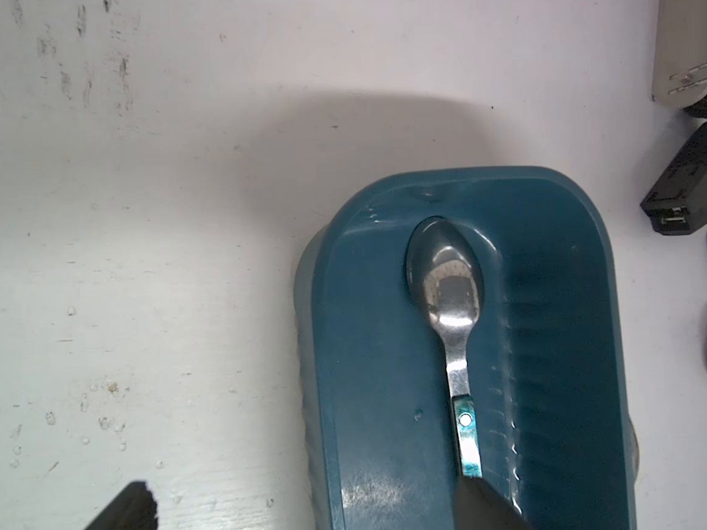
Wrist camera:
Q1. Are my finger tips less than 27 centimetres off from the spoon at (447, 285)? Write 1 for yes and 0 for no.
A1. 1

Q2. How far back from the lens is the box at (377, 387)? A rough figure will do.
A2. 23 centimetres

Q3. Which side of the fingers is the box at (377, 387) on, and how far over? A rough figure will do.
A3. right 4 centimetres

